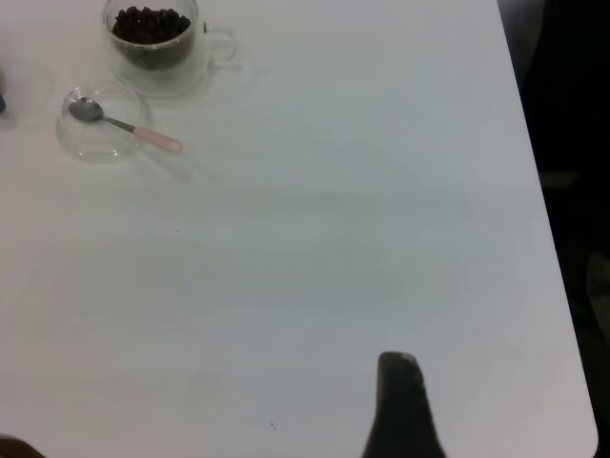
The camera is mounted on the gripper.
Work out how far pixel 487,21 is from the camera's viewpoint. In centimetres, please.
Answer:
65
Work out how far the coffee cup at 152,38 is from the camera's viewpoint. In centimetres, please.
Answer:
56
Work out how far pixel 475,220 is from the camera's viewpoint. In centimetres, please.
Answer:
53
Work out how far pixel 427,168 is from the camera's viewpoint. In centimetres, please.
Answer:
56
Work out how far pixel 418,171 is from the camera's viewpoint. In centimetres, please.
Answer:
55
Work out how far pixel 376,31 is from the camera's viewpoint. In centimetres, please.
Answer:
63
